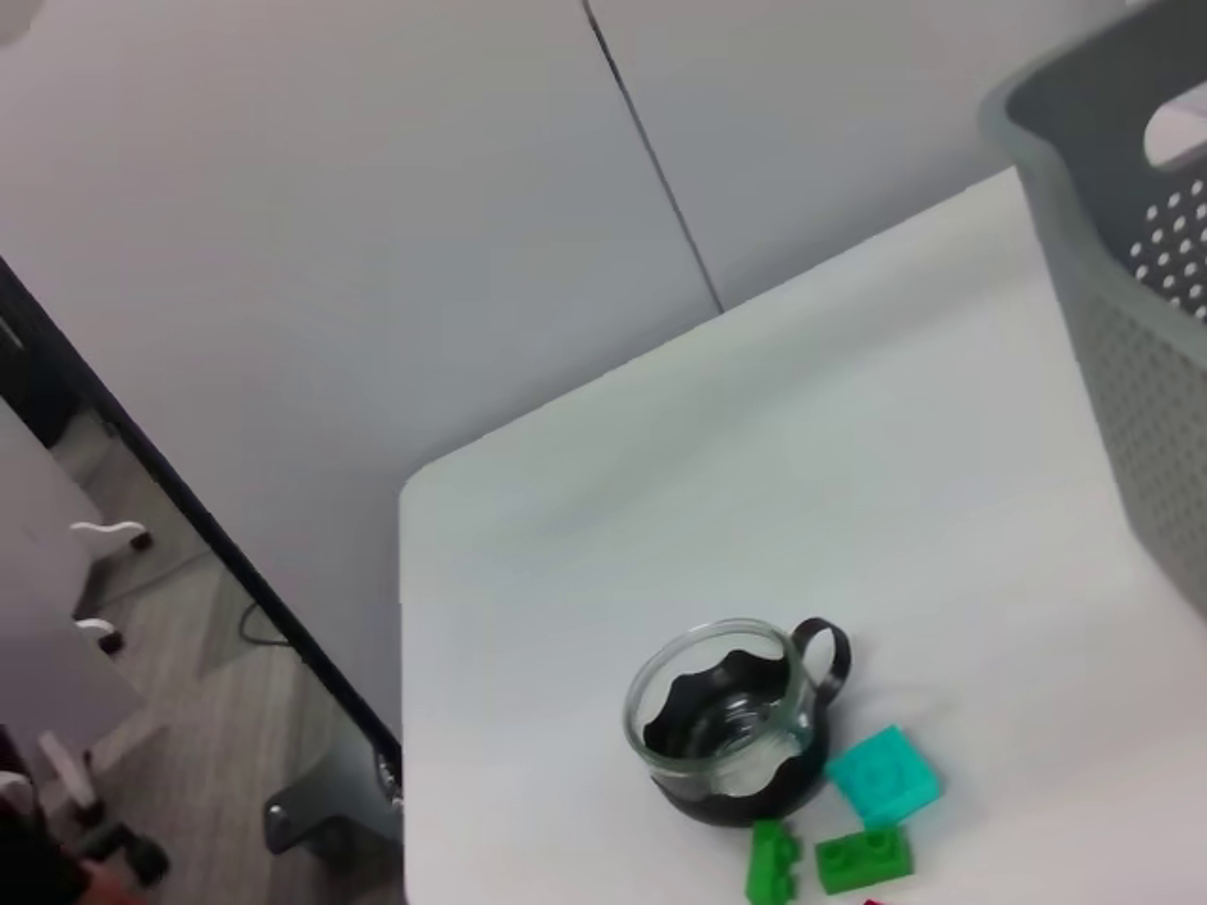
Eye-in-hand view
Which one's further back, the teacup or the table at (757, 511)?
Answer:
The table
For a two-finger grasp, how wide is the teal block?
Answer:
0.032 m
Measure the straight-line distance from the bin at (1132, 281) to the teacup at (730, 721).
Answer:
0.230 m
